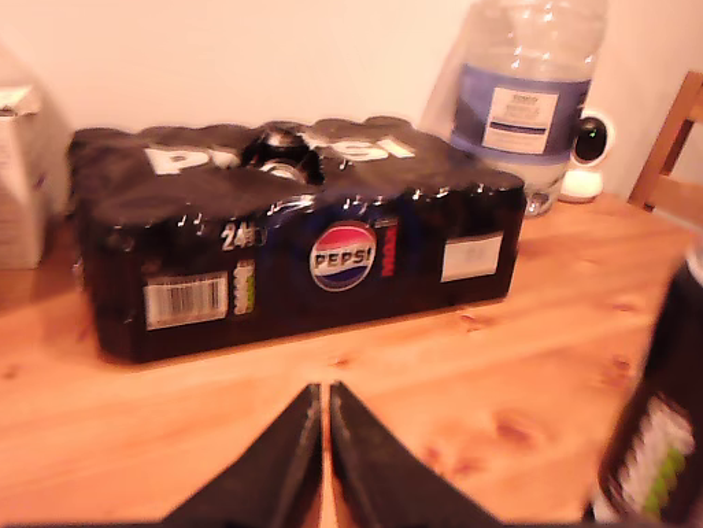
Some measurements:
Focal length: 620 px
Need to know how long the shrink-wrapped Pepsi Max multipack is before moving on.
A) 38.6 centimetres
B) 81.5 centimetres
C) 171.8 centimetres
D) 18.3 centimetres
A)
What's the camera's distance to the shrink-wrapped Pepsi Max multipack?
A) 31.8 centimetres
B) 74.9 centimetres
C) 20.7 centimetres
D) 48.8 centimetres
D)
